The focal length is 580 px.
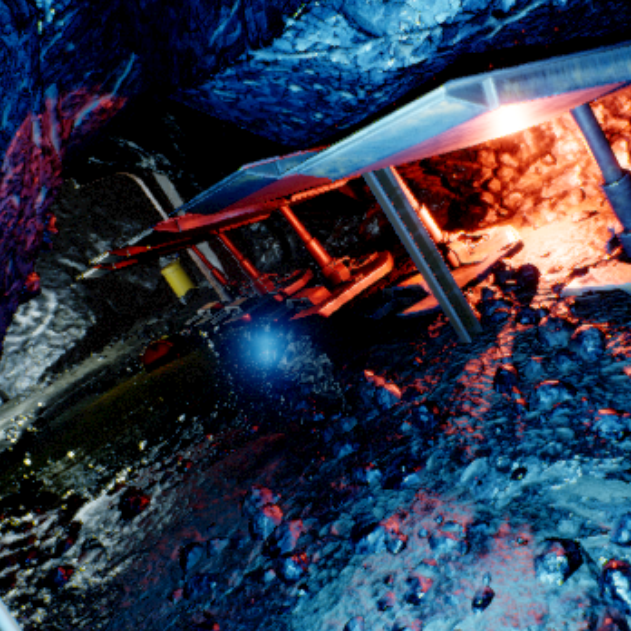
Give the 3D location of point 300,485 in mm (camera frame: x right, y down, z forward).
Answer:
(-100, 1360, 4682)

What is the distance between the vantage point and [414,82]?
2.87 metres

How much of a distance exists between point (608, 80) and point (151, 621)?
4.52 metres

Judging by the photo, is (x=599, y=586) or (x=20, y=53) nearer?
(x=599, y=586)

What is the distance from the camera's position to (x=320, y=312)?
27.5 feet

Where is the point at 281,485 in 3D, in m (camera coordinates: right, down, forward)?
(-0.25, 1.40, 4.84)

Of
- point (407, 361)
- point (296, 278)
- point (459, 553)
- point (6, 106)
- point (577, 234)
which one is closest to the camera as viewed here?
point (6, 106)

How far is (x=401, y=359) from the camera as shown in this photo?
5659mm

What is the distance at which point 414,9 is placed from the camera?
8.02 ft

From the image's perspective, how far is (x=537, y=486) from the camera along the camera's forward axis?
3259 millimetres

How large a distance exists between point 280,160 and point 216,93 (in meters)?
1.86

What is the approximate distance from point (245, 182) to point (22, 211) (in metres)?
2.07

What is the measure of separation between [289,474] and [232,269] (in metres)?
11.7

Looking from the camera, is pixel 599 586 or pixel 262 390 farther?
pixel 262 390

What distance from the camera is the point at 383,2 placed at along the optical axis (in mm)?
2411

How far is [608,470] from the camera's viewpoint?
304cm

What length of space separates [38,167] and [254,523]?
2733mm

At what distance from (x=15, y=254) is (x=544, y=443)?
3.33 m

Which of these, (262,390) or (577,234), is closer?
(577,234)

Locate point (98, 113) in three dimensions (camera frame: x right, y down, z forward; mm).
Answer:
(-1412, -1342, 4039)

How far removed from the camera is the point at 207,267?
13344 millimetres

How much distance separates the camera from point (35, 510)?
762 centimetres

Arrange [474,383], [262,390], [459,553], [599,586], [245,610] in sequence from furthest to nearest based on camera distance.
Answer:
[262,390]
[474,383]
[245,610]
[459,553]
[599,586]
